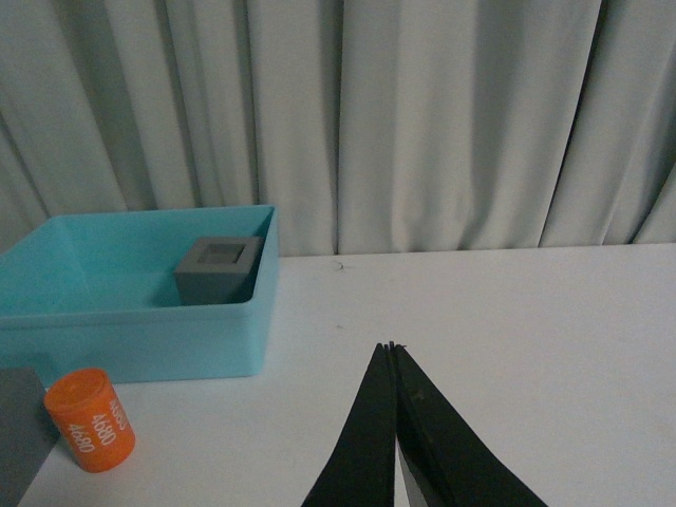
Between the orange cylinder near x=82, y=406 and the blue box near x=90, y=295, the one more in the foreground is the orange cylinder.
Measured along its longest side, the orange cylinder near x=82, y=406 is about 0.091 m.
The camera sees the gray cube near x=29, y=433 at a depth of 0.356 m.
